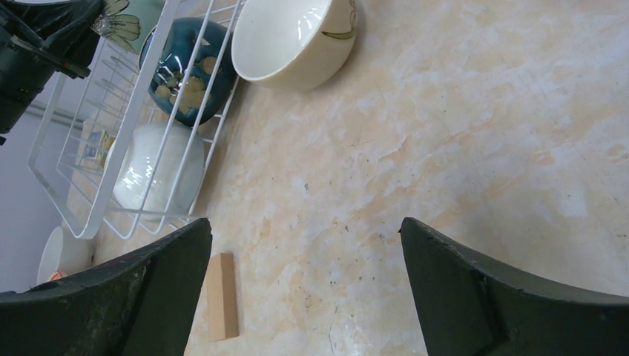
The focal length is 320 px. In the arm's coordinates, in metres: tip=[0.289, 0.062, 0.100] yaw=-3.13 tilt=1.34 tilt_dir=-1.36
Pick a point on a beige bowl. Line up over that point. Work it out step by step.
Beige bowl: at (294, 35)
Where the gripper would land: (393, 250)
Error right in the picture ≈ -0.066 m
Error up in the picture ≈ 0.208 m
Picture right, in the arm's axes = (cos(yaw), sin(yaw)) = (cos(-3.13), sin(-3.13)) = (-1.000, -0.012)
Picture up, in the arm's axes = (-sin(yaw), cos(yaw)) = (0.012, -1.000)
Move = error right · picture right + error up · picture up = -0.066 · (-1.000, -0.012) + 0.208 · (0.012, -1.000) = (0.068, -0.207) m
New position = tip + move = (0.289, 0.062) + (0.068, -0.207) = (0.357, -0.145) m
Length of the move = √(0.068² + (-0.207)²) = 0.218 m
Lined up before the move (within 0.02 m)? 0.218 ≥ 0.02, so no
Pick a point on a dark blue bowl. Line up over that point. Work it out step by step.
Dark blue bowl: at (167, 81)
Where the gripper would land: (393, 250)
Error right in the picture ≈ -0.185 m
Error up in the picture ≈ 0.178 m
Picture right, in the arm's axes = (cos(yaw), sin(yaw)) = (cos(-3.13), sin(-3.13)) = (-1.000, -0.012)
Picture up, in the arm's axes = (-sin(yaw), cos(yaw)) = (0.012, -1.000)
Move = error right · picture right + error up · picture up = -0.185 · (-1.000, -0.012) + 0.178 · (0.012, -1.000) = (0.187, -0.176) m
New position = tip + move = (0.289, 0.062) + (0.187, -0.176) = (0.476, -0.114) m
Length of the move = √(0.187² + (-0.176)²) = 0.257 m
Lined up before the move (within 0.02 m)? 0.257 ≥ 0.02, so no
